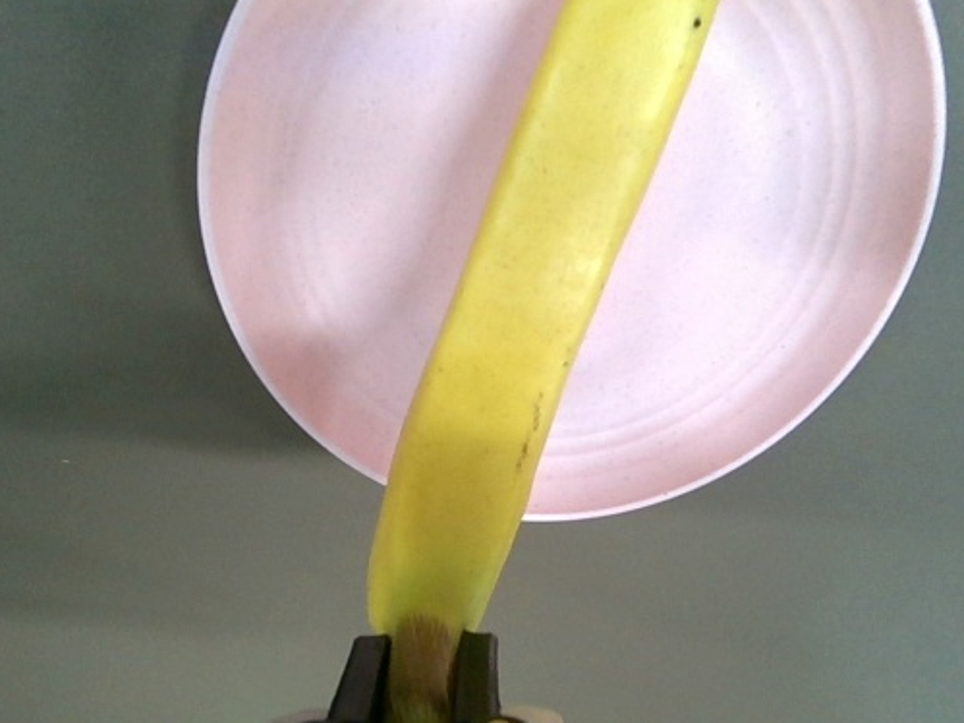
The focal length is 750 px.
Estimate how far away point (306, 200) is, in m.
0.208
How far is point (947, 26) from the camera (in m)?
0.200
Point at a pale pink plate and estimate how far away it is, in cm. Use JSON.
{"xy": [373, 70], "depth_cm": 19.3}
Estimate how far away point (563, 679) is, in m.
0.328
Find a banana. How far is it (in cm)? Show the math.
Pixel: (609, 87)
Endpoints: (450, 309), (574, 354)
Size in the image = √((574 − 450)² + (354 − 309)²) = 132 px
Real size ≈ 2.6 cm
Depth = focal length × real size / size in the image = 750 × 2.6 / 132 = 14.8 cm
